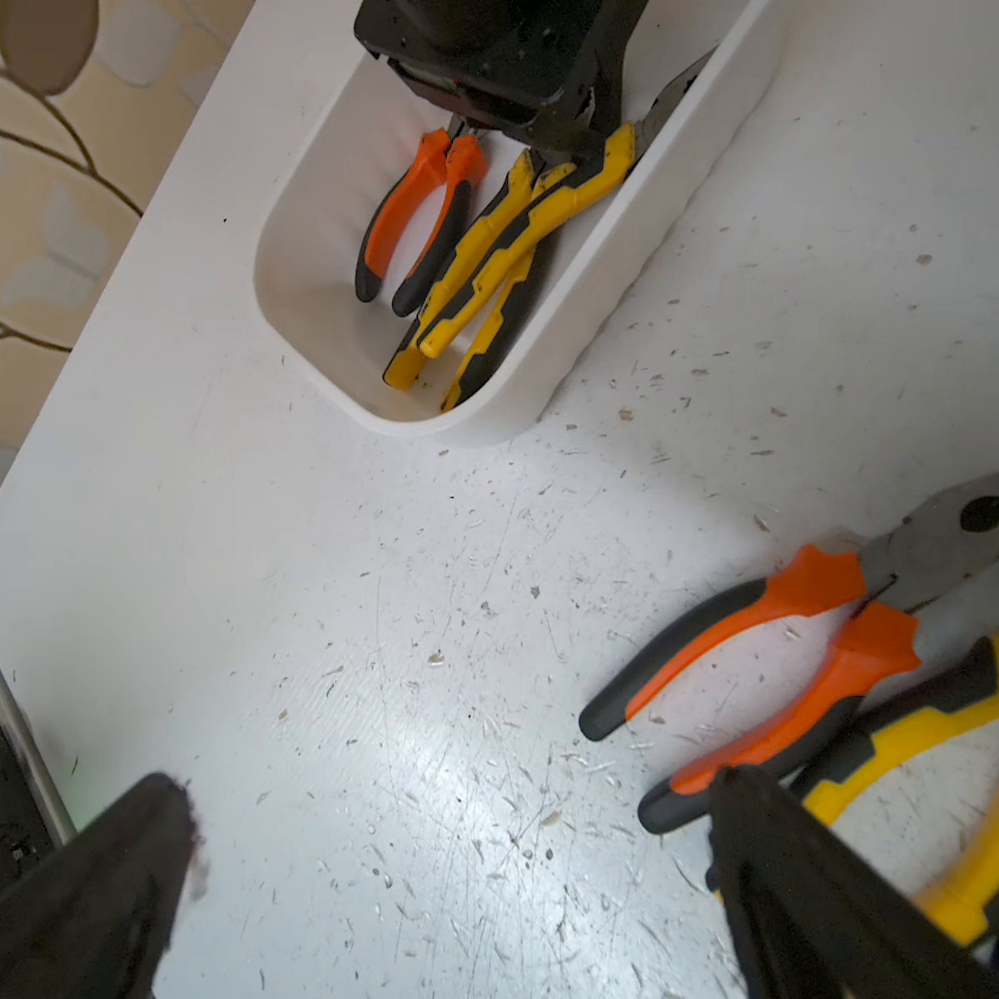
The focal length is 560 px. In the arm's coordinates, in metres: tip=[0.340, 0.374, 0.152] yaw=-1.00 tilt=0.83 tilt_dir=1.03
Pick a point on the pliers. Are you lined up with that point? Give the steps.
Pliers: pixel (962, 529)
Spot straight below the gripper: (595, 722)
Error right in the image ≈ 0.115 m
Error up in the image ≈ 0.058 m
Image right, in the arm's axes = (cos(yaw), sin(yaw)) = (cos(-1.00), sin(-1.00)) = (0.540, -0.841)
Image up, in the arm's axes = (-sin(yaw), cos(yaw)) = (0.841, 0.540)
Move = error right * image right + error up * image up = 0.115 * (0.540, -0.841) + 0.058 * (0.841, 0.540) = (0.111, -0.065) m
New position = tip + move = (0.340, 0.374) + (0.111, -0.065) = (0.451, 0.309) m
Length of the move = sqrt(0.111^2 + (-0.065)^2) = 0.129 m
Lined up (within 0.02 m)? 0.129 >= 0.02, so no
